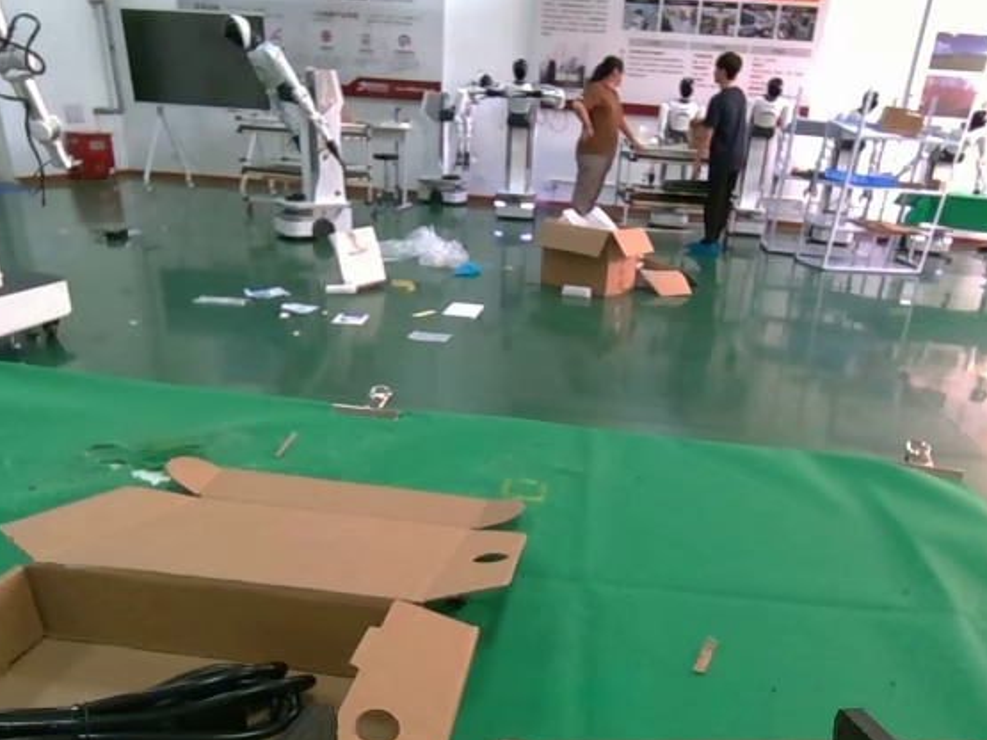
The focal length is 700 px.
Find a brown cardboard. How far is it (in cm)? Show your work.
Position in the image: (239, 484)
Endpoints: (170, 473), (512, 519)
Size in pixels = √((512 - 170)² + (519 - 473)²) = 345 px
True size ≈ 29.5 cm
Depth = focal length · true size / size in pixels = 700 · 29.5 / 345 = 59.9 cm
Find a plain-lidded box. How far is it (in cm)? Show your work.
Position in the image: (598, 260)
Endpoints: (543, 255), (635, 263)
Size in pixels = √((635 - 543)² + (263 - 255)²) = 92 px
True size ≈ 57.8 cm
Depth = focal length · true size / size in pixels = 700 · 57.8 / 92 = 439.8 cm
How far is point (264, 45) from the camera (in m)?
4.70
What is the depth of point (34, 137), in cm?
522.8
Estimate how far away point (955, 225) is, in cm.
444.3
